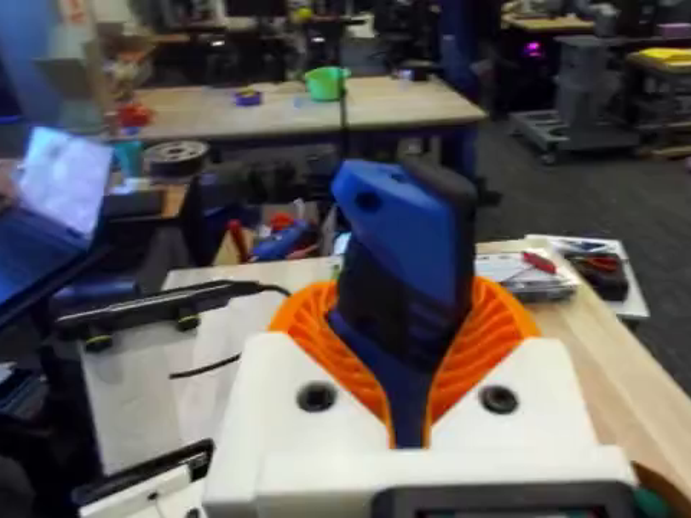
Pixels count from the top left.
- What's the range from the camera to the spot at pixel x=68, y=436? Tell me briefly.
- Maybe 0.47 m.
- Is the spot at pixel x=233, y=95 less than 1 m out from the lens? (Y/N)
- N
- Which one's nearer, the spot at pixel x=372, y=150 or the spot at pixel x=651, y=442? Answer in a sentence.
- It looks like the spot at pixel x=651, y=442 is nearer.
